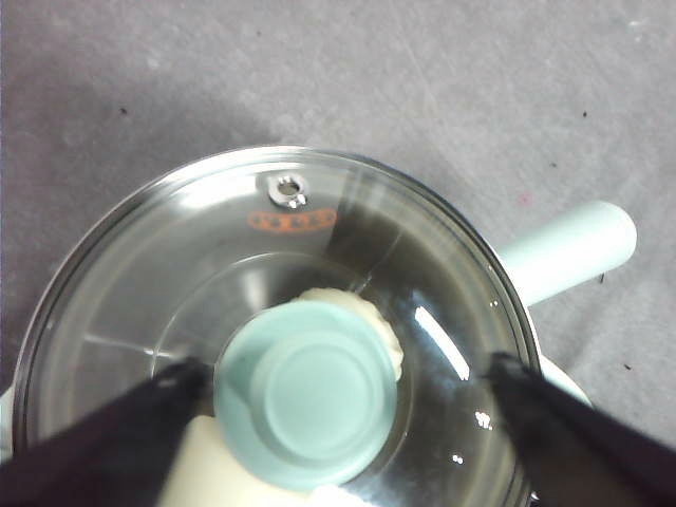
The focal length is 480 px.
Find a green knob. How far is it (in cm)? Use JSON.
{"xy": [312, 392], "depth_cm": 10.5}
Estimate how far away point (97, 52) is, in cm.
30.3
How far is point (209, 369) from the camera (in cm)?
17.7
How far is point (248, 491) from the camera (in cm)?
15.2
